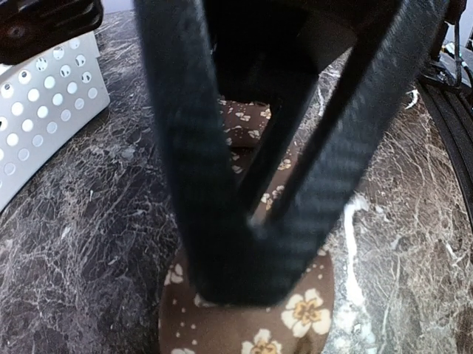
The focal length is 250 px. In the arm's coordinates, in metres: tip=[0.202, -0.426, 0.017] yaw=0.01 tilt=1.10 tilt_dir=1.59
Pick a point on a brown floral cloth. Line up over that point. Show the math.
Brown floral cloth: at (276, 333)
Spot straight below the gripper: (236, 312)
Error right in the picture ~ 0.010 m
Error up in the picture ~ -0.013 m
Picture right, in the arm's axes = (cos(yaw), sin(yaw)) = (cos(0.01), sin(0.01)) = (1.000, 0.010)
Picture up, in the arm's axes = (-sin(yaw), cos(yaw)) = (-0.010, 1.000)
Move = error right * picture right + error up * picture up = 0.010 * (1.000, 0.010) + (-0.013) * (-0.010, 1.000) = (0.010, -0.013) m
Goal = tip + move = (0.202, -0.426) + (0.010, -0.013) = (0.212, -0.439) m
Distance to move = sqrt(0.010**2 + (-0.013)**2) = 0.016 m
Lined up to begin with (within 0.02 m)? 0.016 < 0.02, so yes
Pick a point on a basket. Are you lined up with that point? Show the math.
Basket: at (53, 92)
Spot straight below the gripper: (236, 312)
Error right in the picture ~ -0.125 m
Error up in the picture ~ 0.121 m
Picture right, in the arm's axes = (cos(yaw), sin(yaw)) = (cos(0.01), sin(0.01)) = (1.000, 0.010)
Picture up, in the arm's axes = (-sin(yaw), cos(yaw)) = (-0.010, 1.000)
Move = error right * picture right + error up * picture up = -0.125 * (1.000, 0.010) + 0.121 * (-0.010, 1.000) = (-0.126, 0.120) m
Goal = tip + move = (0.202, -0.426) + (-0.126, 0.120) = (0.076, -0.306) m
Distance to move = sqrt((-0.126)**2 + 0.120**2) = 0.174 m
Lined up (within 0.02 m)? 0.174 >= 0.02, so no
